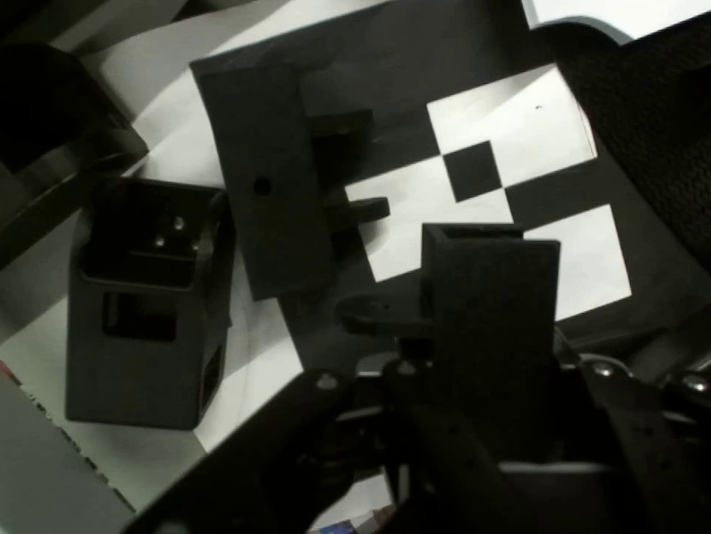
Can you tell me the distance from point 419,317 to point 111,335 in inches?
4.20

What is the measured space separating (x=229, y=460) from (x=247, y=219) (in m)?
0.104

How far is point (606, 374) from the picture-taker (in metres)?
0.124

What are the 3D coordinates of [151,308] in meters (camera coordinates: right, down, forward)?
(-0.069, 0.014, 0.187)

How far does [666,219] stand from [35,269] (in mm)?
265

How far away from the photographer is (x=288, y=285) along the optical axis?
0.625 ft

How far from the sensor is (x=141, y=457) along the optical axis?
0.788ft

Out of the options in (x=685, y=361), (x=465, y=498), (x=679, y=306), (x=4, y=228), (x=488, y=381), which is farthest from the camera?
(x=679, y=306)

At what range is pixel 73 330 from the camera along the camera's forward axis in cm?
18.4

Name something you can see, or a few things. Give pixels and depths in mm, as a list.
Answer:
- flat bar (264, 245): 187 mm

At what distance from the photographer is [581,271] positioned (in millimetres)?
232

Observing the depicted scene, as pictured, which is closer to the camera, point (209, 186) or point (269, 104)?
point (269, 104)

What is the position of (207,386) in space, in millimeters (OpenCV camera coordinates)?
(-55, 44, 203)

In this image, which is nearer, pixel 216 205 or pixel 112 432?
pixel 216 205

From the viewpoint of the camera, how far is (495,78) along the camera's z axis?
219mm

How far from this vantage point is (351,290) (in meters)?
0.230

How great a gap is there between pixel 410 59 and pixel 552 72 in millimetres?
59

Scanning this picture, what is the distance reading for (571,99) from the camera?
22.1 cm
